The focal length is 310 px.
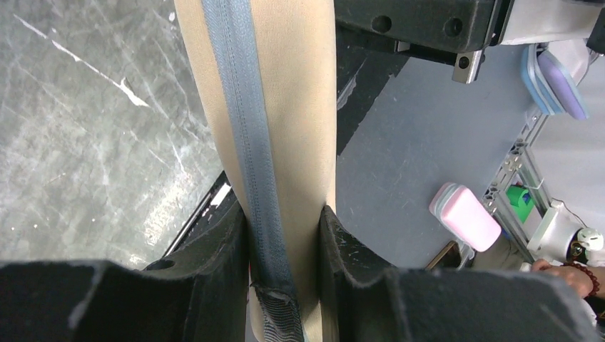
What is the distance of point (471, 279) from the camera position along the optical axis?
34 millimetres

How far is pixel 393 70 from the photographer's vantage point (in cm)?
44.8

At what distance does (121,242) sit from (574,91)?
0.770m

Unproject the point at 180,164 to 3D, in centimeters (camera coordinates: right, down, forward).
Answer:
(-13.2, -0.9, 33.3)

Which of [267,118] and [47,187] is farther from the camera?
[47,187]

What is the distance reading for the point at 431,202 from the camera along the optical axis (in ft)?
1.867

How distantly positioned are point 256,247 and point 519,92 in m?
0.739

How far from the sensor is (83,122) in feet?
0.923

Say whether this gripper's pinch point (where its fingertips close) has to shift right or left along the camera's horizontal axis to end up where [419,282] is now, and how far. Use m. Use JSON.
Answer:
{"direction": "right", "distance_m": 0.019}

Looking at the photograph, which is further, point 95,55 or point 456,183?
point 456,183

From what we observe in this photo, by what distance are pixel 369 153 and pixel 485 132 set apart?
30.8 cm

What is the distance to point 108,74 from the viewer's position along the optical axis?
11.11 inches

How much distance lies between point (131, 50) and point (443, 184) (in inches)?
20.98

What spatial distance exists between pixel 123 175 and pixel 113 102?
7.2 cm

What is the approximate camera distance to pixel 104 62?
278 millimetres

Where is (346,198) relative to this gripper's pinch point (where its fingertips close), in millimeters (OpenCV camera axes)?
(73, 21, 313)

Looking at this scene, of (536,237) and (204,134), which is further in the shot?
(536,237)

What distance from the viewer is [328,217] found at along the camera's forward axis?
0.119 meters

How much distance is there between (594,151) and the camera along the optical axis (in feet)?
4.265

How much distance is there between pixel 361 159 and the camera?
18.05 inches

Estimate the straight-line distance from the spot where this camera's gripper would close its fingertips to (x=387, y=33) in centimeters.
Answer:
9.9

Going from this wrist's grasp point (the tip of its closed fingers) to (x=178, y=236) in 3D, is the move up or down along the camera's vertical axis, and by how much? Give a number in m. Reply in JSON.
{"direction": "down", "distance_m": 0.055}

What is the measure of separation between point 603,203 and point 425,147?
1.635 meters

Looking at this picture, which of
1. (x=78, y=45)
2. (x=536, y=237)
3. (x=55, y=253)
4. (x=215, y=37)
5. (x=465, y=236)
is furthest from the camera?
(x=536, y=237)

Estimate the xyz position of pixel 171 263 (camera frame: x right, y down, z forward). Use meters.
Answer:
(-0.032, 0.023, 0.076)

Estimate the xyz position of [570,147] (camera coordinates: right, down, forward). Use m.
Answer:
(1.195, -0.115, 1.354)

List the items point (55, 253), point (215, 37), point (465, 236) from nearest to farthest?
1. point (215, 37)
2. point (55, 253)
3. point (465, 236)
